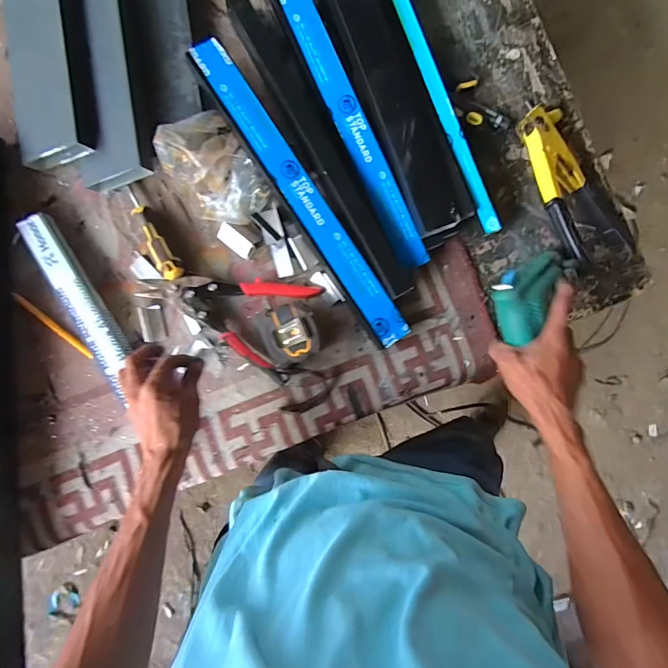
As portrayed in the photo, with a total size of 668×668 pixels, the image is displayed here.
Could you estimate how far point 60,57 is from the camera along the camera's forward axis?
51.5 cm

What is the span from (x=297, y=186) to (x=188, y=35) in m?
0.260

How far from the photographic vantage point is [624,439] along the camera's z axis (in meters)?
1.317

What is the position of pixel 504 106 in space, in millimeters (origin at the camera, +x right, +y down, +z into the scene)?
(246, -330, 584)

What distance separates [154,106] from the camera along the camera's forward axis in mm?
541

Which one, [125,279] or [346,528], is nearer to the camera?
[346,528]

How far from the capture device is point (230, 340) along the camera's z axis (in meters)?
0.537

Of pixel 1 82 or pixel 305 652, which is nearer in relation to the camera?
pixel 305 652

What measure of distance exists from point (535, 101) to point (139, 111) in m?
0.549

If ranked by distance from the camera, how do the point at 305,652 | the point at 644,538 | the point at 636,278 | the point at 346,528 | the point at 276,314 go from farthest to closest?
the point at 644,538, the point at 636,278, the point at 276,314, the point at 346,528, the point at 305,652

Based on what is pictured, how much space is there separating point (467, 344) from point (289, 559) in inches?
14.24

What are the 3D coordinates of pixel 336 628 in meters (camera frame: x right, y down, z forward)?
(0.001, 0.183, 0.250)

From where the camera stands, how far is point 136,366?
44.1 centimetres

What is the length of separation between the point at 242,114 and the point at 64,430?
48.2 centimetres

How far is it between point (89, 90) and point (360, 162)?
0.362 meters

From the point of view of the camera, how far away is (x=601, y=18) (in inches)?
55.46

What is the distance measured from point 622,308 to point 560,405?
117.7cm

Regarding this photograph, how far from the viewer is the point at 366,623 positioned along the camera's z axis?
0.822 ft

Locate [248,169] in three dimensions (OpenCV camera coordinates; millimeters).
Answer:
(-117, -227, 555)

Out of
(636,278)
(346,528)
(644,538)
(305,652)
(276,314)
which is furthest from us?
(644,538)

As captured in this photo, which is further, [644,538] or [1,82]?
[644,538]

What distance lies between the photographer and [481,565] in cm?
33.6

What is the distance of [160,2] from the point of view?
1.770 feet
